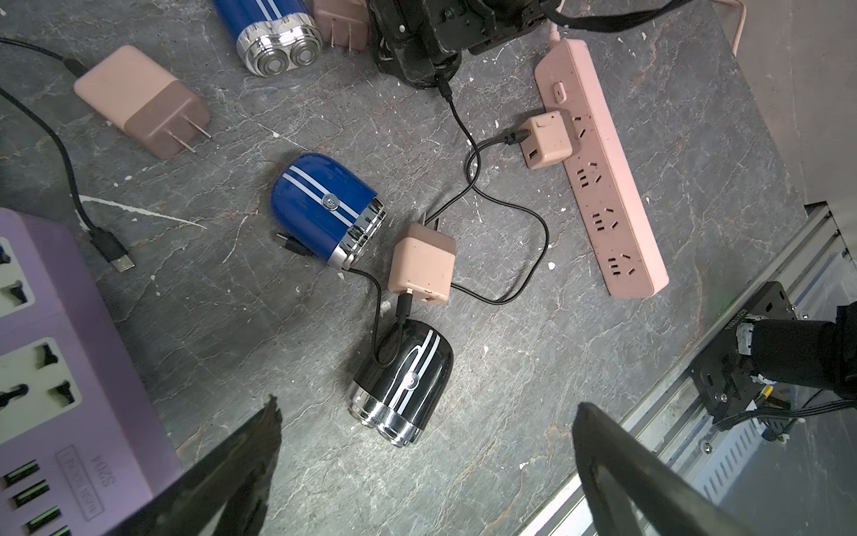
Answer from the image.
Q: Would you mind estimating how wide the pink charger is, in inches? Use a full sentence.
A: Side to side, the width of the pink charger is about 1.7in.
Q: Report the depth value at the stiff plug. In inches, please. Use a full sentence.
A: The stiff plug has a depth from the camera of 9.6in.
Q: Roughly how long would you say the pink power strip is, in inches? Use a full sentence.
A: The longest measurement of the pink power strip is around 10.5in.
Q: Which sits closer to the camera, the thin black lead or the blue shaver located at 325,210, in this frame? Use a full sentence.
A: Between the thin black lead and the blue shaver located at 325,210, the lens is nearest to the blue shaver.
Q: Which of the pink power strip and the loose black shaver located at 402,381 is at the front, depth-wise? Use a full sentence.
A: Measured from the camera, the closer of the pink power strip and the loose black shaver located at 402,381 is the loose black shaver.
